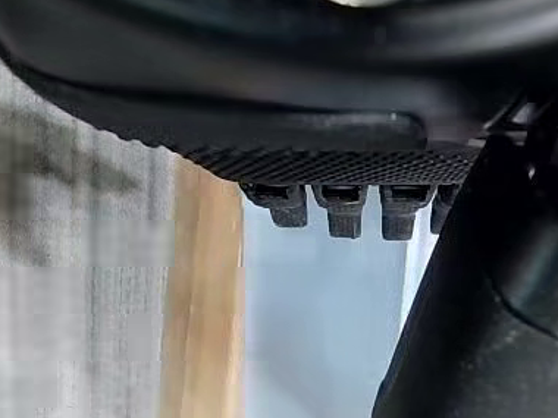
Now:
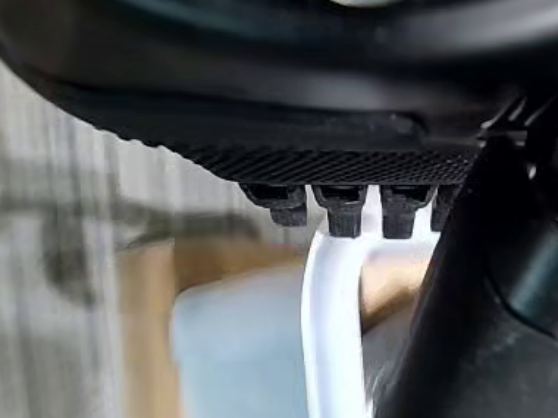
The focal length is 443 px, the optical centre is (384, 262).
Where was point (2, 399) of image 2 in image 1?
[72, 229]
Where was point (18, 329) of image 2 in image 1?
[99, 166]
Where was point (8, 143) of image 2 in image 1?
out of view
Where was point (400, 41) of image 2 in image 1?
on the gripper
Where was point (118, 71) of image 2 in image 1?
on the gripper
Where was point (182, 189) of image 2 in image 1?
hidden
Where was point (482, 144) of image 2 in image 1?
on the gripper
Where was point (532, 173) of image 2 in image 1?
on the gripper
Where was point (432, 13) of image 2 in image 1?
on the gripper
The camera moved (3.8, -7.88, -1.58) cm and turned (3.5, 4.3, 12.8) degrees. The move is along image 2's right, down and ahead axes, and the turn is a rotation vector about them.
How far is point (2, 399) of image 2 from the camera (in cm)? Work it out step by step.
Match in image 1: (72, 229)
Lens distortion: small
Corrected for the turn = (72, 229) rotated by (-3.5, -4.3, -12.8) degrees = (22, 333)
Shift in y = 333 − 399 = -66 px
Pixels from centre = 333 − 262 = 71 px
Depth = (focal length × move down − pixels from centre × move ahead) / shift = (443 × (-7.88) − 71 × (-1.58)) / (-66) = (-3490.84 − (-112.18)) / (-66) = -3378.66 / (-66) = 51.2 cm
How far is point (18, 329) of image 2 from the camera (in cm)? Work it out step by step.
Match in image 1: (99, 166)
Lens distortion: small
Corrected for the turn = (99, 166) rotated by (-3.5, -4.3, -12.8) degrees = (40, 261)
Shift in y = 261 − 329 = -68 px
Pixels from centre = 261 − 262 = -1 px
Depth = (focal length × move down − pixels from centre × move ahead) / shift = (443 × (-7.88) − (-1) × (-1.58)) / (-68) = (-3490.84 − 1.58) / (-68) = -3492.42 / (-68) = 51.4 cm
